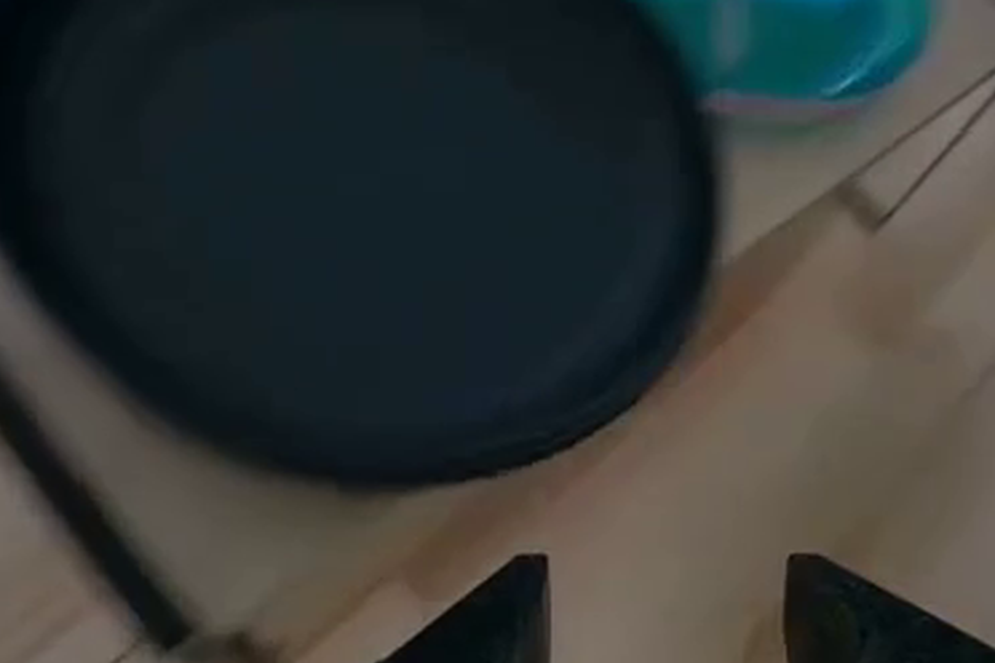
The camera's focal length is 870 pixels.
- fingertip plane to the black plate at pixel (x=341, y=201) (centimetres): 14.8
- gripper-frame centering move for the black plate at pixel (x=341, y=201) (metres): left by 0.081, then up by 0.038
